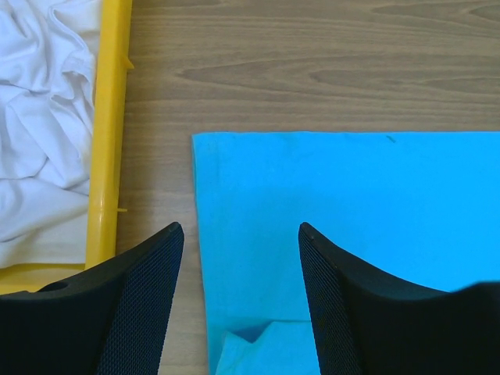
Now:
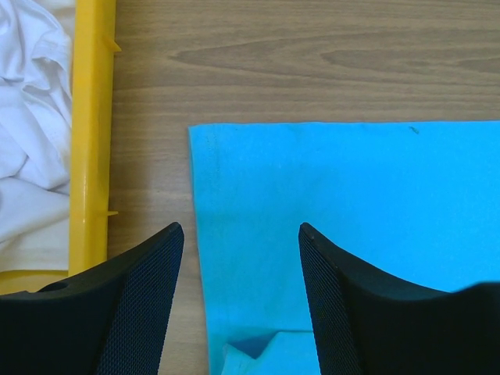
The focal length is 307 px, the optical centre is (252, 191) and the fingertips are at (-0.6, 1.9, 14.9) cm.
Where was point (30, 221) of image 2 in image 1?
[47, 217]
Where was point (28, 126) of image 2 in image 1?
[50, 132]
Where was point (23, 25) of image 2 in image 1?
[53, 45]
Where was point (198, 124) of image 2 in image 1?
[201, 132]
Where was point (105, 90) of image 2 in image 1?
[120, 101]
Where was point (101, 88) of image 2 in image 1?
[117, 99]
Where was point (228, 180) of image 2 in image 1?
[227, 182]
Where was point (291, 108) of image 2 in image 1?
[282, 120]
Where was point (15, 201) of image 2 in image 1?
[33, 199]
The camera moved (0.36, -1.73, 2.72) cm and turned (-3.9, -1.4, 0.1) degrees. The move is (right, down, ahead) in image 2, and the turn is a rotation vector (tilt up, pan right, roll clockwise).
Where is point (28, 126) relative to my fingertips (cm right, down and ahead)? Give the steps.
In image 1: (50, 132)
Lens distortion: small
With the camera's turn undone = (50, 132) rotated by (3.9, 1.4, -0.1) degrees = (57, 111)
Parallax in x = 57 - 28 = 29 px
Pixels from centre = 57 - 252 = -195 px
Depth = (focal length × move right - pixels from centre × move ahead) / parallax = (307 × 0.36 - (-195) × 2.72) / 29 = (110.52 - (-530.4)) / 29 = 640.92 / 29 = 22.1 cm
Right of the camera ≈ -16.3 cm
Down from the camera ≈ -4.7 cm
From the fingertips = (right, down, depth) - fingertips = (-16.3, -4.7, 22.1) - (-0.6, 1.9, 14.9) = (-15.7, -6.6, 7.2) cm
Between the fingers? no
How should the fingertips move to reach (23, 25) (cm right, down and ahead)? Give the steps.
In image 1: (53, 45)
Lens distortion: small
With the camera's turn undone = (53, 45) rotated by (3.9, 1.4, -0.1) degrees = (56, 21)
Parallax in x = 56 - 23 = 33 px
Pixels from centre = 56 - 252 = -196 px
Depth = (focal length × move right - pixels from centre × move ahead) / parallax = (307 × 0.36 - (-196) × 2.72) / 33 = (110.52 - (-533.12)) / 33 = 643.64 / 33 = 19.5 cm
Right of the camera ≈ -14.7 cm
Down from the camera ≈ -10.7 cm
From the fingertips = (right, down, depth) - fingertips = (-14.7, -10.7, 19.5) - (-0.6, 1.9, 14.9) = (-14.1, -12.6, 4.6) cm
Between the fingers? no
